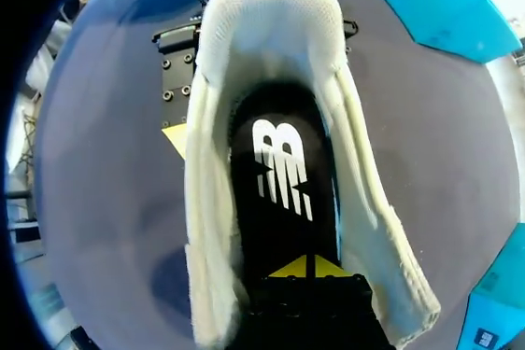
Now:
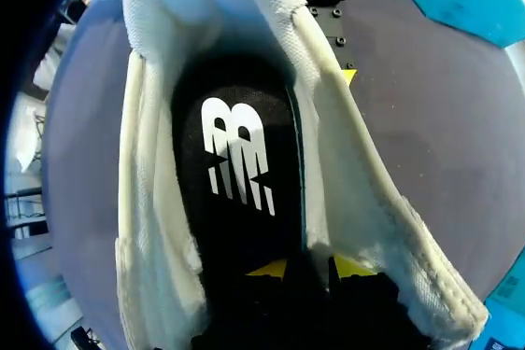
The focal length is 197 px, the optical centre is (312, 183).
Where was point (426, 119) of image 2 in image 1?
[410, 138]
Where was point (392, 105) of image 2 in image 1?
[382, 126]
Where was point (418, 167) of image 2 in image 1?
[402, 180]
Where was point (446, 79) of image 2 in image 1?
[429, 101]
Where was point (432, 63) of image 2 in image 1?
[417, 86]
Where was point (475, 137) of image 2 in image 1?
[454, 152]
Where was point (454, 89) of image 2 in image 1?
[436, 109]
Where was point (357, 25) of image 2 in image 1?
[353, 51]
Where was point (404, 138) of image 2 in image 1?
[391, 156]
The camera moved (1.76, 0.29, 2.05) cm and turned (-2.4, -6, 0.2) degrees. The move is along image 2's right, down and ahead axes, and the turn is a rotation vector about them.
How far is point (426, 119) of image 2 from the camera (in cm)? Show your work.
In image 1: (410, 138)
Lens distortion: too large to triangulate
Estimated depth ≈ 14.4 cm
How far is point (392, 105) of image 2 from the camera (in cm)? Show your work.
In image 1: (382, 126)
Lens distortion: too large to triangulate
Estimated depth ≈ 13.9 cm
